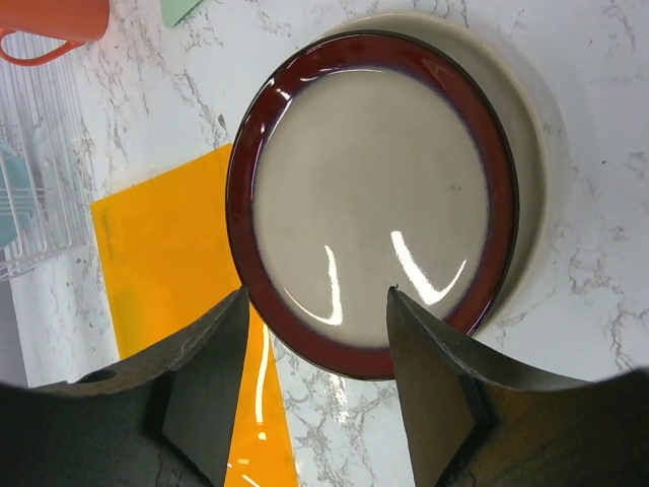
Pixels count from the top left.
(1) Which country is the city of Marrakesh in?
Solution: Marrakesh is in Morocco.
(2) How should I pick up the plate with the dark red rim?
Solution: Grip it firmly by the rim and lift it slowly, keeping it level so it doesn't slip or knock against the dish beneath it.
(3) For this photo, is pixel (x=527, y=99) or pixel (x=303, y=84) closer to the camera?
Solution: Pixel (x=527, y=99).
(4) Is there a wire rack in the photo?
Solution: Yes, part of a white wire rack can be seen at the left edge.
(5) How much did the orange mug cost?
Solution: I can't tell what the mug cost from a photo.
